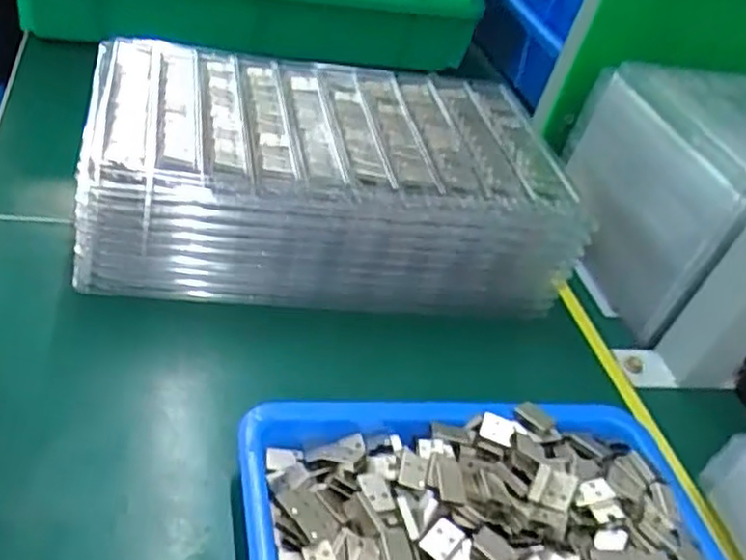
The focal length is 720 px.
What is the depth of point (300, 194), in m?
0.425
